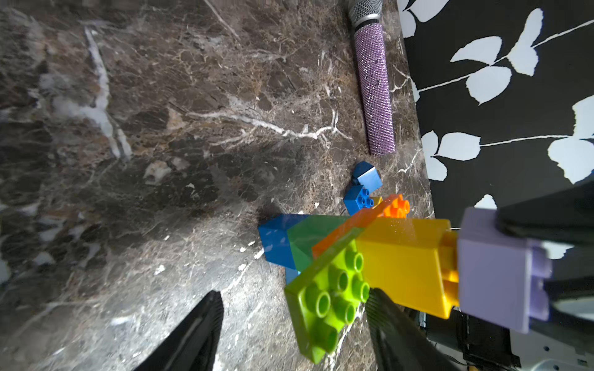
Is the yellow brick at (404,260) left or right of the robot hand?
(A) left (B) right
B
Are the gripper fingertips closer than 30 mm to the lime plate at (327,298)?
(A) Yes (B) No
A
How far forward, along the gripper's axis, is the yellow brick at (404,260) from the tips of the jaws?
0.009 m
